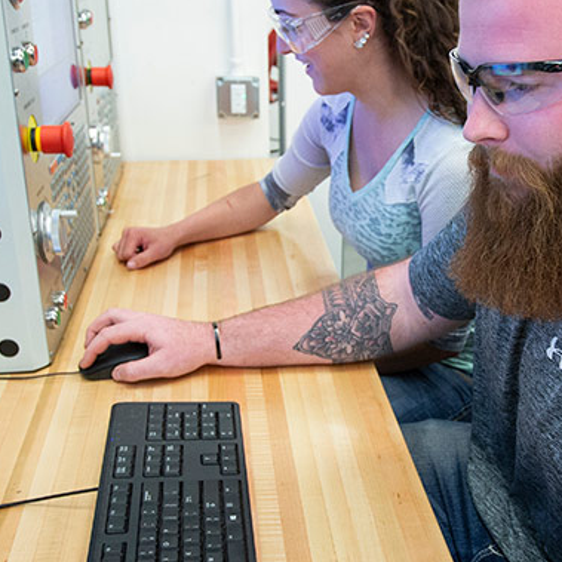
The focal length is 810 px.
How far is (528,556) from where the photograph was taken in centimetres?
90

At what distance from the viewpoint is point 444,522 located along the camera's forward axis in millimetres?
1030

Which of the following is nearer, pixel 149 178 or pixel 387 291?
pixel 387 291

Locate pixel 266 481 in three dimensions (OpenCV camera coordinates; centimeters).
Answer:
(-2, 20, 81)

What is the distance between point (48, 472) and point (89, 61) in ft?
3.07

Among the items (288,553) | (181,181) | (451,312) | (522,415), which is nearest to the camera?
(288,553)

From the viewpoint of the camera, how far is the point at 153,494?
0.73 meters

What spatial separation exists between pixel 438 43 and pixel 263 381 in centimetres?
63

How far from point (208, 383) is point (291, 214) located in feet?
2.38

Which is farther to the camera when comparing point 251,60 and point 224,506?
point 251,60

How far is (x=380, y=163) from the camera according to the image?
4.61 ft

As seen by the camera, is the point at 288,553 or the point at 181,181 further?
the point at 181,181

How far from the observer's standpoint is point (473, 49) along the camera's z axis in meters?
0.77

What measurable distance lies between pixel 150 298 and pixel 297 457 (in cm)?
49

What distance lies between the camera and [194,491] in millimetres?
743

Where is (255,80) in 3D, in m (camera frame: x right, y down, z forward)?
(-0.06, -0.46, 1.93)

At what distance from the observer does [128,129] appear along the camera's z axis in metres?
1.99

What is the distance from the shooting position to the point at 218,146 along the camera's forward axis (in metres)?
2.02

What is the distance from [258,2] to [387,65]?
0.66 meters

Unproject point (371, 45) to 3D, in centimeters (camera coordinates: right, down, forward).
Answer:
(14, -37, 132)

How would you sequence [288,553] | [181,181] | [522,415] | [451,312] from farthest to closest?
[181,181] → [451,312] → [522,415] → [288,553]

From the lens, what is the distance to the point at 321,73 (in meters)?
1.38

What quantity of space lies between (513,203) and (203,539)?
45cm
